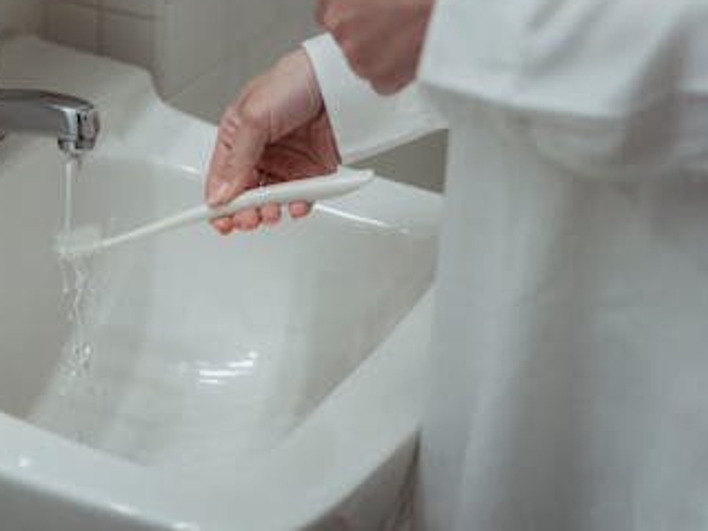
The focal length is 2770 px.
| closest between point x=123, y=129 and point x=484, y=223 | Point x=484, y=223. |
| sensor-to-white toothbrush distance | 1.54 meters. |
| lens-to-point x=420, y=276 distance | 1.67 meters. |
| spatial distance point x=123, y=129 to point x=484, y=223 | 0.40 meters. |
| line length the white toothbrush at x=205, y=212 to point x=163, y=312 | 0.21 meters. |
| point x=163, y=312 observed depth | 1.73 meters. |
